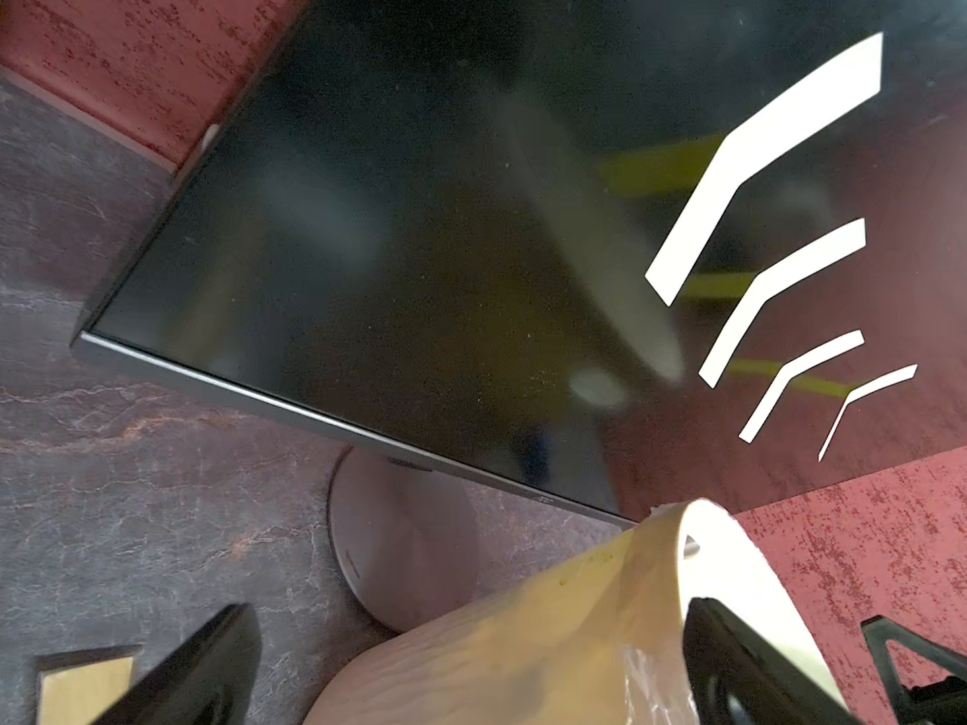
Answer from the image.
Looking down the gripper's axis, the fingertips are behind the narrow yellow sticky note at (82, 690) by 8 centimeters.
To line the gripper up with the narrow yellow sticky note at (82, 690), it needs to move 21 centimeters left.
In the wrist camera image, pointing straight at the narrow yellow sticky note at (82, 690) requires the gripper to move down.
